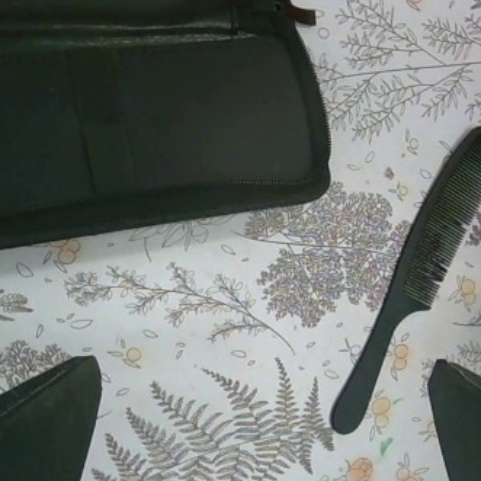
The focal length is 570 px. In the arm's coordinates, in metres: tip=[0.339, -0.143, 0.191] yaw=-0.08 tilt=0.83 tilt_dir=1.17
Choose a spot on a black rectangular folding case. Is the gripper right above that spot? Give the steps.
Black rectangular folding case: pixel (15, 96)
Where the gripper would land: (166, 307)
Error right in the image ≈ -0.070 m
Error up in the image ≈ 0.102 m
Image right, in the arm's axes = (cos(yaw), sin(yaw)) = (cos(-0.08), sin(-0.08)) = (0.997, -0.080)
Image up, in the arm's axes = (-sin(yaw), cos(yaw)) = (0.080, 0.997)
Move = error right × image right + error up × image up = -0.070 × (0.997, -0.080) + 0.102 × (0.080, 0.997) = (-0.062, 0.107) m
Target = tip + move = (0.339, -0.143) + (-0.062, 0.107) = (0.277, -0.036) m
Distance to move = √((-0.062)² + 0.107²) = 0.124 m
Lined up (within 0.02 m)? 0.124 ≥ 0.02, so no
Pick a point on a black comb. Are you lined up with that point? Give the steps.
Black comb: pixel (454, 198)
Where the gripper would land: (166, 307)
Error right in the image ≈ 0.176 m
Error up in the image ≈ 0.063 m
Image right, in the arm's axes = (cos(yaw), sin(yaw)) = (cos(-0.08), sin(-0.08)) = (0.997, -0.080)
Image up, in the arm's axes = (-sin(yaw), cos(yaw)) = (0.080, 0.997)
Move = error right × image right + error up × image up = 0.176 × (0.997, -0.080) + 0.063 × (0.080, 0.997) = (0.181, 0.049) m
Target = tip + move = (0.339, -0.143) + (0.181, 0.049) = (0.520, -0.094) m
Distance to move = √(0.181² + 0.049²) = 0.188 m
Lined up (within 0.02 m)? 0.188 ≥ 0.02, so no
